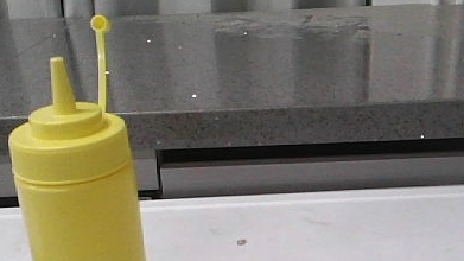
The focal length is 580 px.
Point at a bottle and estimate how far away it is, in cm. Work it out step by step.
Location: (71, 154)
Opposite edges: (29, 237), (138, 216)
Size in the image = √((138 − 29)² + (237 − 216)²) = 111 px
Real size ≈ 5.9 cm
Distance from the camera = focal length × real size / size in the image = 580 × 5.9 / 111 = 30.8 cm
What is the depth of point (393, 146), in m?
0.61
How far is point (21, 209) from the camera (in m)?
0.32
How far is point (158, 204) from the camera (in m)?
0.59
